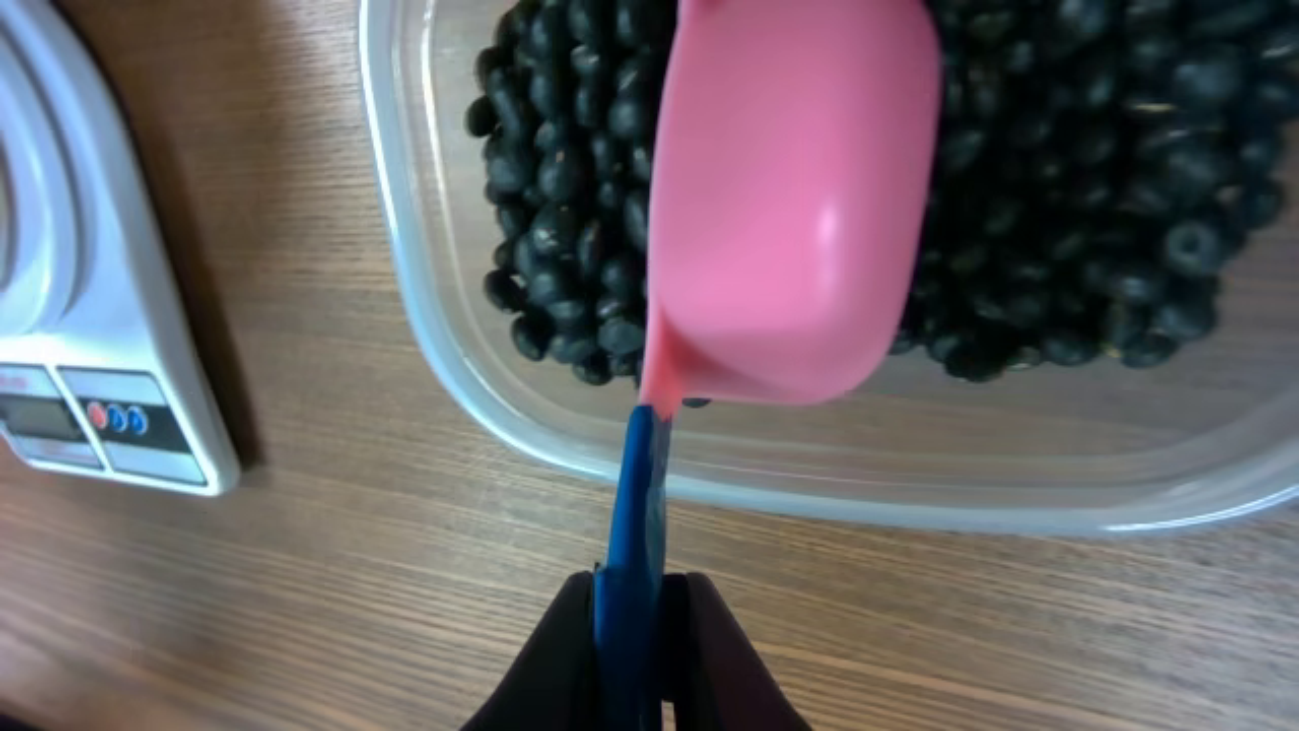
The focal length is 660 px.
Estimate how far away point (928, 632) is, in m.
0.198
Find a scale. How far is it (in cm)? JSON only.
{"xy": [110, 415], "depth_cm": 28.4}
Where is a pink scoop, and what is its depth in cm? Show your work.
Pixel: (800, 94)
Edges: (652, 203), (922, 215)
Apparent span = √((922 − 652)² + (215 − 203)²) = 270 px
True span ≈ 4.4 cm
Depth = focal length × true span / apparent span = 660 × 4.4 / 270 = 10.8 cm
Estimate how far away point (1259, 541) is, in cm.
15.8
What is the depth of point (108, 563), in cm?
37.3
